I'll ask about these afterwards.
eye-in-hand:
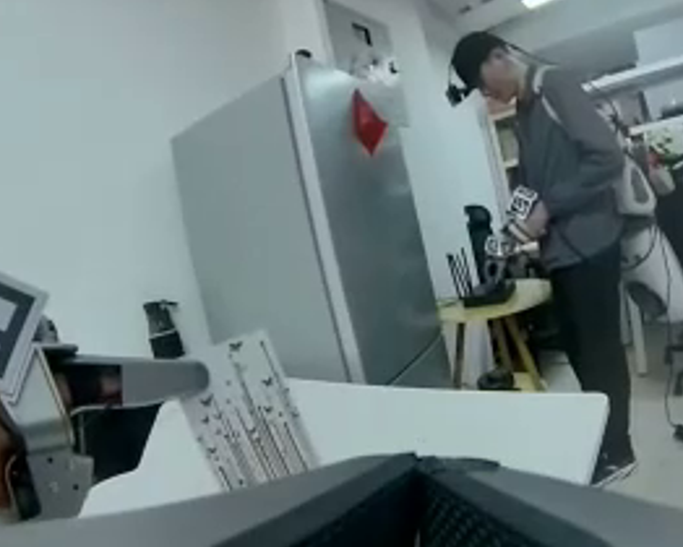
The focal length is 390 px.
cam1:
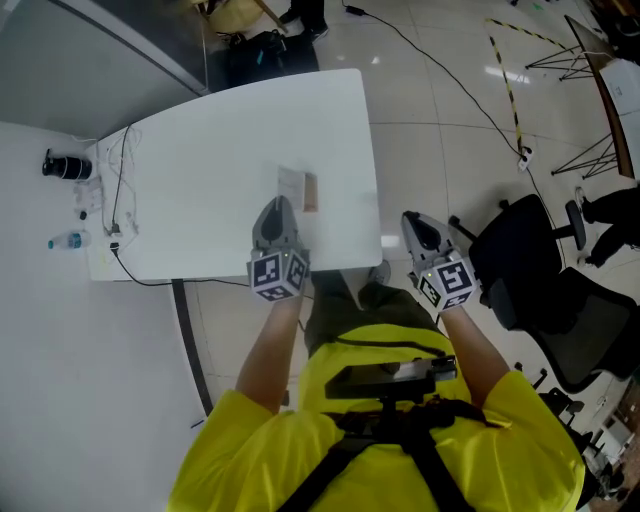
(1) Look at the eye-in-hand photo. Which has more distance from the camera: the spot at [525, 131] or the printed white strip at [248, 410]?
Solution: That would be the spot at [525, 131].
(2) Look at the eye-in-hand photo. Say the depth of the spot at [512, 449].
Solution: Close to 43.5 centimeters.
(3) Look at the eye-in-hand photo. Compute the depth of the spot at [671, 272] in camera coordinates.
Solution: Somewhere near 108.2 centimeters.
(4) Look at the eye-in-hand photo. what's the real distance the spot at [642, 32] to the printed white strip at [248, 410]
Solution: roughly 461.7 centimeters
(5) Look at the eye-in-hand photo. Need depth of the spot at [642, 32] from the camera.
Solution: Roughly 280.7 centimeters from the viewpoint.
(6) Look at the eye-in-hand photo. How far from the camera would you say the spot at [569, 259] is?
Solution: About 109.8 centimeters.
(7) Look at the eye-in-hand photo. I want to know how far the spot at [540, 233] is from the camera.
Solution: 114.9 centimeters from the camera.
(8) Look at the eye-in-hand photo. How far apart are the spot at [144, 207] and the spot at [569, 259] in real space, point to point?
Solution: 137.8 centimeters or so.
